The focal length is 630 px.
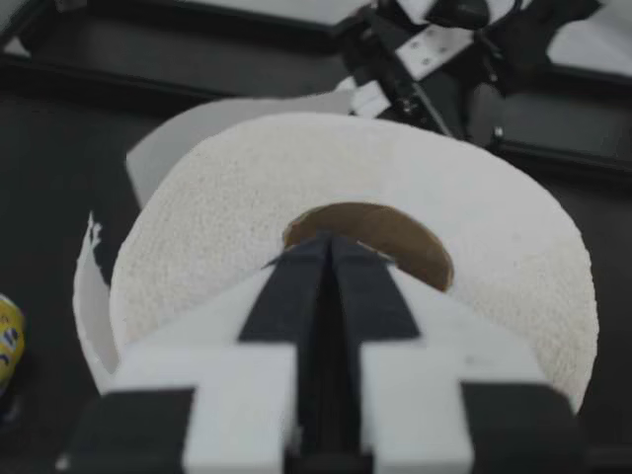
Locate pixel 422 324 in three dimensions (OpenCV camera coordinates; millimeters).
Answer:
(11, 11, 77)

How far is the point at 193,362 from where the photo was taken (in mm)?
68

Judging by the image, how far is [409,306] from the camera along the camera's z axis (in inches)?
3.23

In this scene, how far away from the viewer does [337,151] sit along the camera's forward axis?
7.23 inches

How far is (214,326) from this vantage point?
76 mm

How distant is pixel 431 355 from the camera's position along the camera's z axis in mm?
69

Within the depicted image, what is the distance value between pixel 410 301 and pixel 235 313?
0.90 inches

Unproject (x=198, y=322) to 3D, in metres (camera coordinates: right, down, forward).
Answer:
(-0.017, 0.011, 0.078)

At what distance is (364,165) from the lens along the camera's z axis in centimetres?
18.2

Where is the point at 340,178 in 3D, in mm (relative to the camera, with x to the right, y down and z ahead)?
(1, -15, 177)

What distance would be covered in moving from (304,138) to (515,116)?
1.557ft

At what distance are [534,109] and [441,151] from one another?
47.9 cm

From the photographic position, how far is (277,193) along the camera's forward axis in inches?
6.70

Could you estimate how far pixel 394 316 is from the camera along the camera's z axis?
0.079 metres

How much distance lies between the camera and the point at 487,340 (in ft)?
0.239
